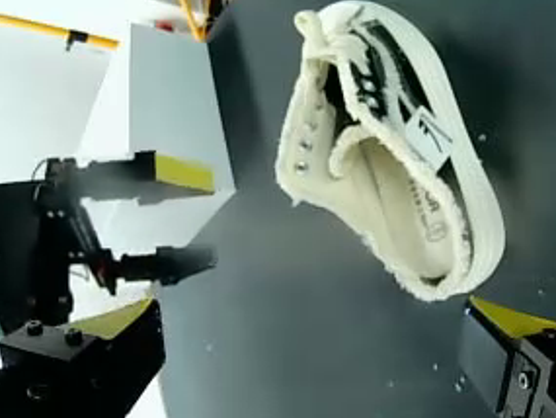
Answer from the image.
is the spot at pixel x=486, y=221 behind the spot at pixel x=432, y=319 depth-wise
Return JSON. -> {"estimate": false}
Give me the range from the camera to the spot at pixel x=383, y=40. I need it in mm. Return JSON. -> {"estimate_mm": 252}
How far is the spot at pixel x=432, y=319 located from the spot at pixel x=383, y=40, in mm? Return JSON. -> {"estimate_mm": 204}
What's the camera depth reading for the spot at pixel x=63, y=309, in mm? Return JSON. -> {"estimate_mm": 246}
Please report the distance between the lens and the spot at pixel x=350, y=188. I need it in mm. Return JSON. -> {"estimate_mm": 270}
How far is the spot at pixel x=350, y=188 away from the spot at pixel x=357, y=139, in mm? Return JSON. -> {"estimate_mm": 38}
